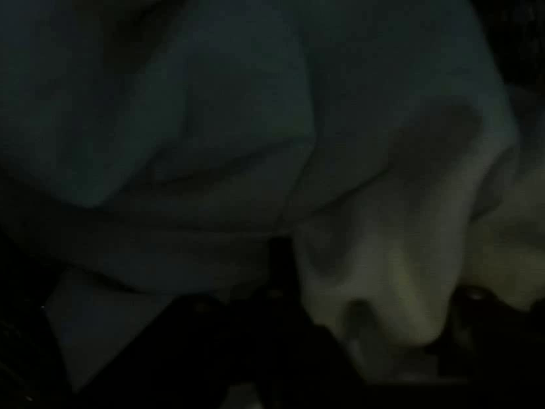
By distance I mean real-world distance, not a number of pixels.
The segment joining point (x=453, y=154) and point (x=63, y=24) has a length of 108mm.
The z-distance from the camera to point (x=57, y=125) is 132mm.
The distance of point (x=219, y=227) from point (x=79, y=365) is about 72mm.
